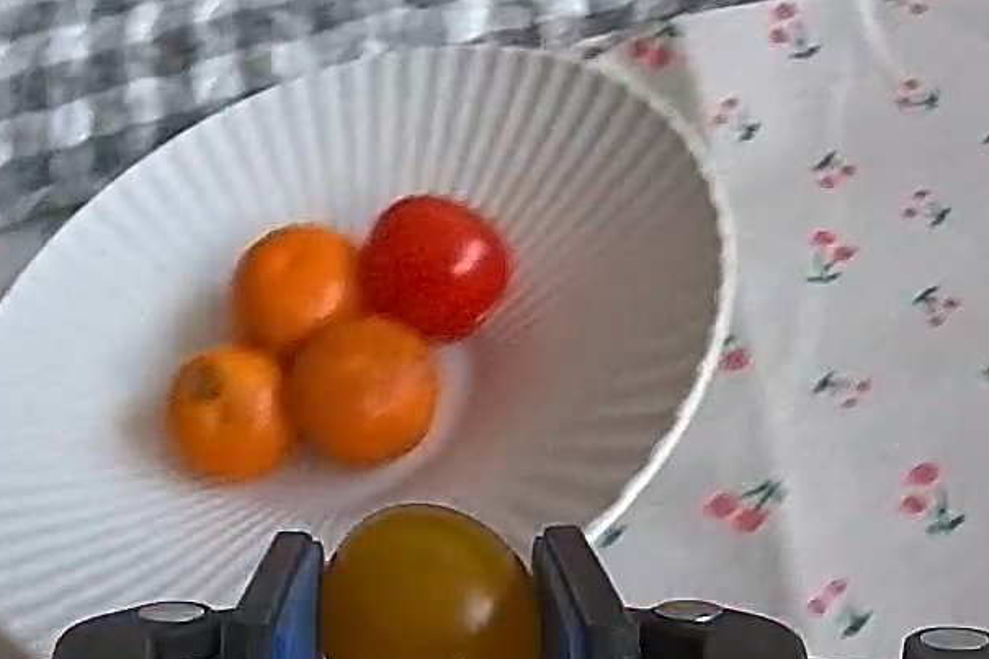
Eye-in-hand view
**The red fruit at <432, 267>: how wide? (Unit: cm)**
around 3.8 centimetres

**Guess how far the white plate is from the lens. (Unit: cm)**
around 30.6 centimetres

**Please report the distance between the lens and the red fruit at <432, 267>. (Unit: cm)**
around 31.0 centimetres

